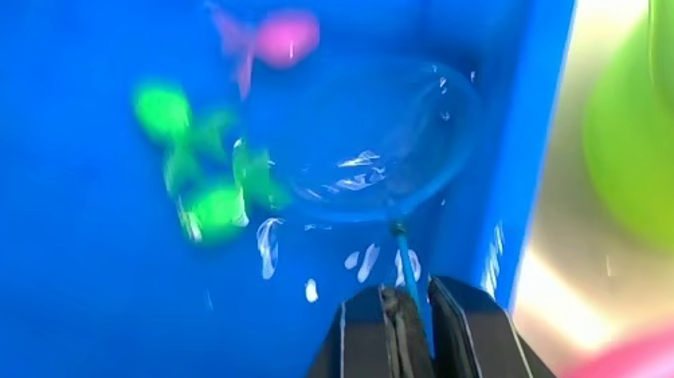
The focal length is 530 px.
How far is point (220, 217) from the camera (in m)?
0.169
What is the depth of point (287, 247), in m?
0.170
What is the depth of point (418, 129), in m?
0.178
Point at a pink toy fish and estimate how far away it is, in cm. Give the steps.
Position in the image: (286, 36)
Opposite edges: (223, 51), (313, 16)
Size in the image = sqrt((313 - 223)**2 + (51 - 16)**2) = 97 px
Physical size ~ 3.4 cm
Distance from the camera = focal length * physical size / size in the image = 530 * 3.4 / 97 = 18.6 cm
